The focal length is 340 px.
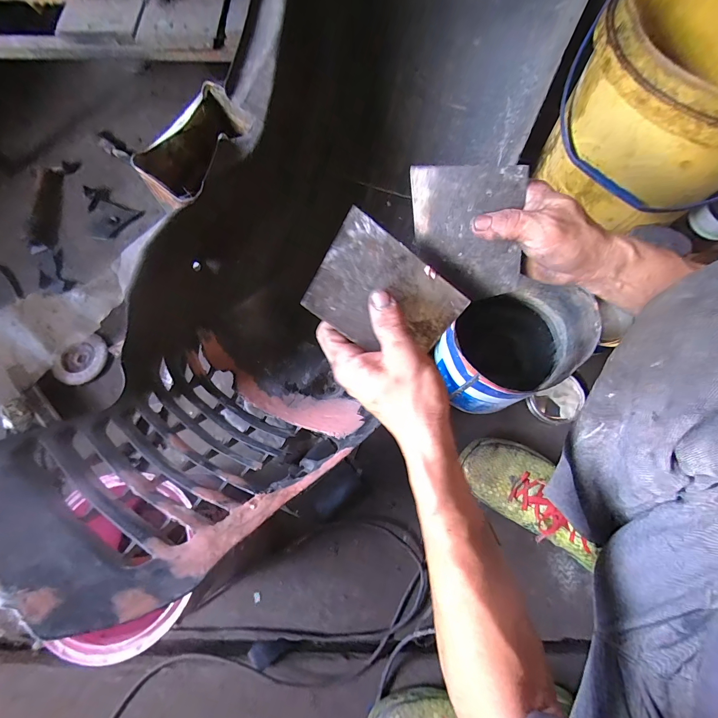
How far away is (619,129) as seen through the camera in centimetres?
42.0

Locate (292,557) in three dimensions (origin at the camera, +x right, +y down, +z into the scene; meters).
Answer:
(-0.098, 0.291, 0.502)

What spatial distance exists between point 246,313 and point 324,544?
1.223 ft

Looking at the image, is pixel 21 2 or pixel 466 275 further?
pixel 21 2

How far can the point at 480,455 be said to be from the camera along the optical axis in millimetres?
505

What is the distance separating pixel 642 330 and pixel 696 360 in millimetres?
41

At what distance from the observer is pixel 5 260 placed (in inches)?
28.87

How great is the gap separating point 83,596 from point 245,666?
356mm

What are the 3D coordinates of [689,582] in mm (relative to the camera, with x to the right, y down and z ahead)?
(251, 170, 261)

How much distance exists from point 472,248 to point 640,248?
0.430 ft

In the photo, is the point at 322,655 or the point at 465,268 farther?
the point at 322,655

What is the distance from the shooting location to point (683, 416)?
195 millimetres

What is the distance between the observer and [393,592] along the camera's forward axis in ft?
1.609

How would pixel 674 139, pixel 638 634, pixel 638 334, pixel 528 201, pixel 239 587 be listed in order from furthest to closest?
1. pixel 239 587
2. pixel 674 139
3. pixel 638 634
4. pixel 528 201
5. pixel 638 334

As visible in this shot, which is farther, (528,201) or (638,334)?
(528,201)

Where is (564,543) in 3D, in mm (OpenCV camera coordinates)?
(267, 241, 447)

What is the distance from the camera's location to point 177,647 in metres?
0.469

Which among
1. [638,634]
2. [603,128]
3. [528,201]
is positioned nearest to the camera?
[528,201]

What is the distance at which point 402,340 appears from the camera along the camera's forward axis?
0.243m

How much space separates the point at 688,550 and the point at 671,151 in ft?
1.431

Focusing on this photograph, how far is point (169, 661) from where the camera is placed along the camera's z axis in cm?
46.5

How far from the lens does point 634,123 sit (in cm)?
40.4

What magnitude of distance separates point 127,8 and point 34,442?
1.864ft
